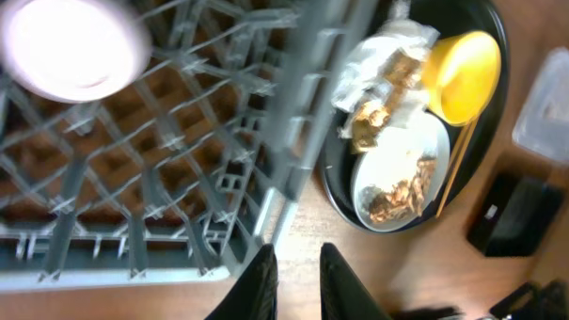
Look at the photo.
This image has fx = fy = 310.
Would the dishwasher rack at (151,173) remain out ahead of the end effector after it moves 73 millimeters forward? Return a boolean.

true

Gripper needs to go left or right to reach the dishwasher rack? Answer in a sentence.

The side of the gripper that the dishwasher rack is on is the left.

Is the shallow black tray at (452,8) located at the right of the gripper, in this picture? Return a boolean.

true

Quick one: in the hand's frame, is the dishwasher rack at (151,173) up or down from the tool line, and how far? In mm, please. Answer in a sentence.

In the gripper frame, the vertical correction needed to align with the dishwasher rack at (151,173) is 69 millimeters down.

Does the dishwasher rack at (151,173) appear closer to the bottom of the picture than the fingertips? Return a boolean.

False.

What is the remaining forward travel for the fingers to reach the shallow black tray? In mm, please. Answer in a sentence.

Ignoring sideways offset, the shallow black tray is ahead of the fingertips along the tool axis by 373 millimeters.

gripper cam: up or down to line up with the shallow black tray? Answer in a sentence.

To be aimed dead at the shallow black tray, I should move in my camera view up.

